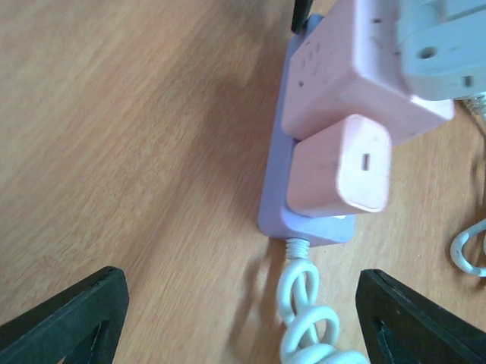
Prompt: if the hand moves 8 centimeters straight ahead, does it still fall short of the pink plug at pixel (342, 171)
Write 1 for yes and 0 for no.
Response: 0

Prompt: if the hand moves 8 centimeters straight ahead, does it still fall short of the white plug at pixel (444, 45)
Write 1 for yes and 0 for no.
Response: 0

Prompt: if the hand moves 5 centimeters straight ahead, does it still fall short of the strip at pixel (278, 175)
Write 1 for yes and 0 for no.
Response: 1

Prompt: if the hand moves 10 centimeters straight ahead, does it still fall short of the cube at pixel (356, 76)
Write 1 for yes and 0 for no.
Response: 0

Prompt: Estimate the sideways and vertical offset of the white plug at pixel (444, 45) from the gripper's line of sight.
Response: For a straight-on approach to the white plug at pixel (444, 45), shift the end effector 7.6 centimeters right and 6.9 centimeters up.

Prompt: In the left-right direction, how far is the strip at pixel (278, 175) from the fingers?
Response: Lining my fingers up with the strip at pixel (278, 175) takes a sideways move of 1.9 centimeters right.

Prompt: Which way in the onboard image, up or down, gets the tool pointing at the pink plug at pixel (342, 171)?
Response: In this camera frame, the fingers aim at the pink plug at pixel (342, 171) once they move up.

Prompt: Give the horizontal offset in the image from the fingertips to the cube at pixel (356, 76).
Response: The lateral offset of the cube at pixel (356, 76) from the gripper fingertips is 4.5 centimeters right.

